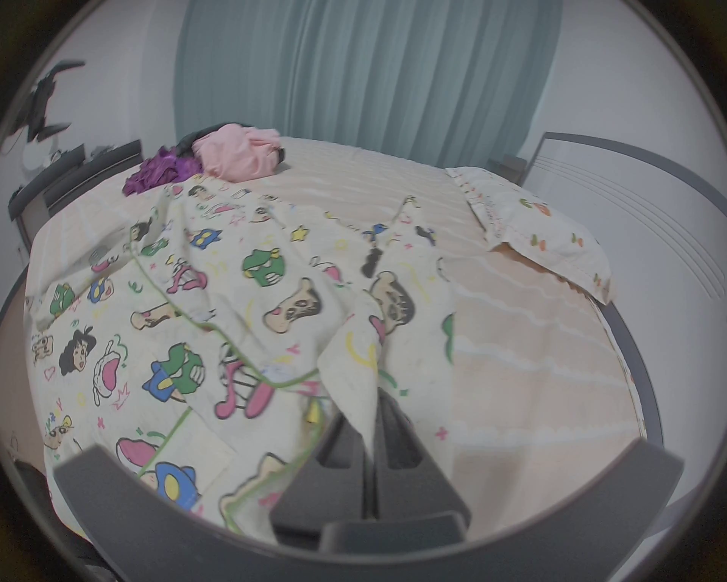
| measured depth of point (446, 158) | 115.9 cm. |
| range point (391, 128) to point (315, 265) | 142.6 cm. |
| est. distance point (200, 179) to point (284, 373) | 42.6 cm. |
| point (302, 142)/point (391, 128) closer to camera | Point (302, 142). |
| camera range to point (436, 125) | 100.5 cm. |
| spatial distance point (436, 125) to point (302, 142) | 87.5 cm. |
